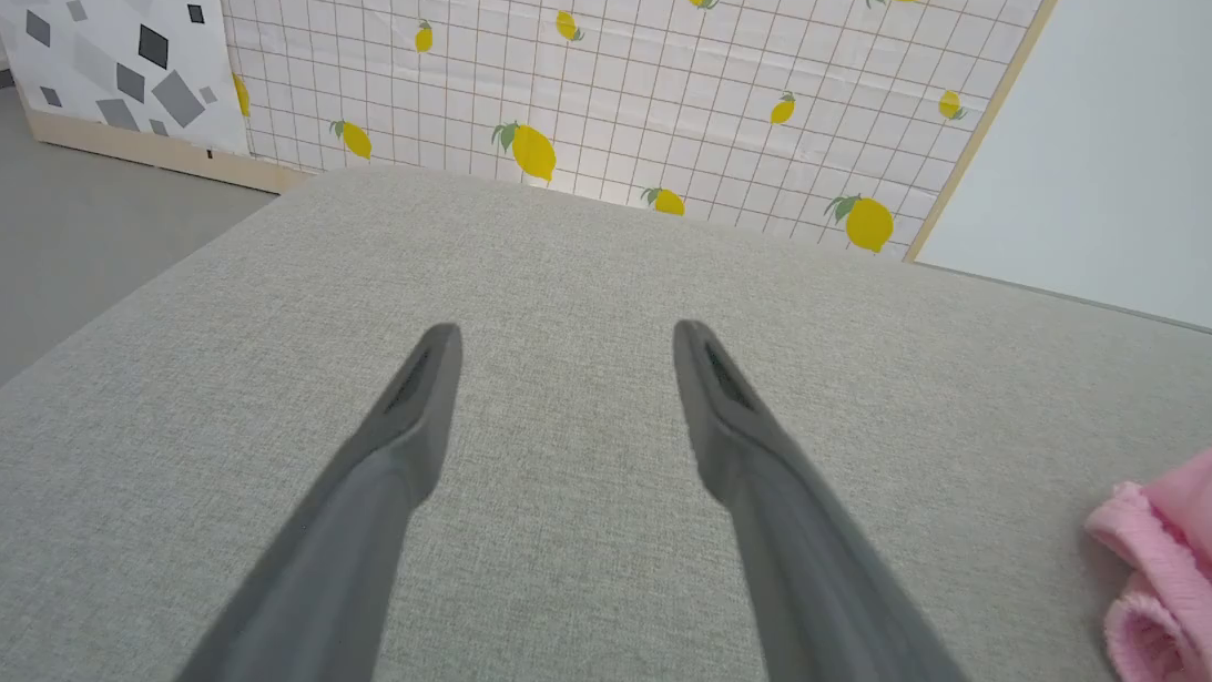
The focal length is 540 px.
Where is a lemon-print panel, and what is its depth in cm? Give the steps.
Location: (615, 64)
Edge pixels: (246, 89), (999, 89)
Size in pixels = 999 - 246 = 753 px
Physical size ≈ 122.9 cm
Depth = focal length * physical size / size in pixels = 540 * 122.9 / 753 = 88.1 cm
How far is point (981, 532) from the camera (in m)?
0.217
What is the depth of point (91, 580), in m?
0.175
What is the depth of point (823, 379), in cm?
28.3
